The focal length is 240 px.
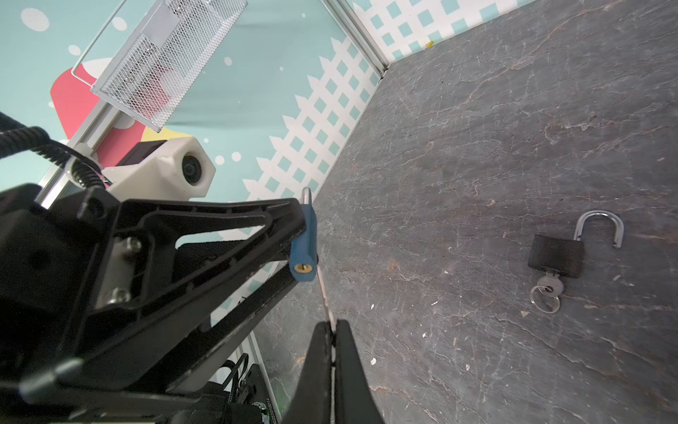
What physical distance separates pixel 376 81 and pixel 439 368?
0.705m

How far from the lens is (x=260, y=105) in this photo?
571 millimetres

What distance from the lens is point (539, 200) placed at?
239mm

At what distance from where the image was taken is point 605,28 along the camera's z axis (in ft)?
0.892

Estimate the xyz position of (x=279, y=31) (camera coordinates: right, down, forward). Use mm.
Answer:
(-129, -383, 567)

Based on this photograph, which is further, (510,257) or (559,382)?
(510,257)

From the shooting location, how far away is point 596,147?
0.741ft

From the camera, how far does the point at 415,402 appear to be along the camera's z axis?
0.770 ft

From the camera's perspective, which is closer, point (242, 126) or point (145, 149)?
point (145, 149)

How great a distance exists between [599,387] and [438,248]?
15.5cm

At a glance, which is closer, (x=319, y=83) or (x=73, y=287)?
(x=73, y=287)

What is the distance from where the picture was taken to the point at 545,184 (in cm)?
24.2

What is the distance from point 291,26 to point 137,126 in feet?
1.321

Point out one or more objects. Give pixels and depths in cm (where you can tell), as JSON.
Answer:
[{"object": "padlock", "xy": [304, 239], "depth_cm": 10.0}, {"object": "thin silver key", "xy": [324, 293]}, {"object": "brass keyhole", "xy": [302, 266], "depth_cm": 10.5}]

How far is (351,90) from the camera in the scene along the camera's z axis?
0.690 m

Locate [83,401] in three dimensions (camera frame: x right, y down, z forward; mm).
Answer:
(-76, 57, 72)

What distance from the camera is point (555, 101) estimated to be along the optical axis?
0.898ft

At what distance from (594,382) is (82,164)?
0.368m
